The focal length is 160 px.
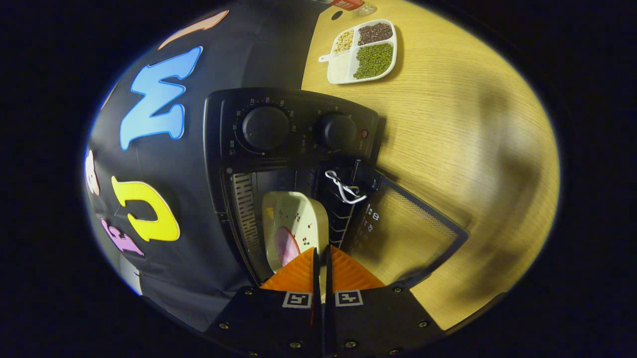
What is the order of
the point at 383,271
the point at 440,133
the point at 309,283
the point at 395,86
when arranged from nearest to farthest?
the point at 309,283, the point at 440,133, the point at 395,86, the point at 383,271

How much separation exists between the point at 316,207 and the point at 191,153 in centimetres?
43.0

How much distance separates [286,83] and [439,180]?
490 mm

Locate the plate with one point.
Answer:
(293, 226)

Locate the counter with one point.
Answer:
(473, 124)

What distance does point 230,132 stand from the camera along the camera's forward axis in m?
0.10

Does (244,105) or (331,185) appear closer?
(244,105)

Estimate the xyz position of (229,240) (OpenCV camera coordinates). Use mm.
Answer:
(-104, 75, 150)

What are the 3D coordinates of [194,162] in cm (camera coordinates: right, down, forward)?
(-36.3, -6.7, 35.4)

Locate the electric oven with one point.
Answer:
(293,129)

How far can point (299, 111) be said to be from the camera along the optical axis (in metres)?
0.12

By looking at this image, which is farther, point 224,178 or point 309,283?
point 224,178

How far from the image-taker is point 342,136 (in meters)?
0.13

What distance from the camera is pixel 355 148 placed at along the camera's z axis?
162 mm

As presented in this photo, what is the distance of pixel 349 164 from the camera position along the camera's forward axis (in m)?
0.17

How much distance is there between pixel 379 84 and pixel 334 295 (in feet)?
0.80

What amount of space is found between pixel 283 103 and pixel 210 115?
0.06 m

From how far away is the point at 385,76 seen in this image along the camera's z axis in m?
0.15

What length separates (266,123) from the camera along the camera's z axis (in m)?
0.10

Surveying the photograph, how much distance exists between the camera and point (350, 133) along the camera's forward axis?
13.4 cm
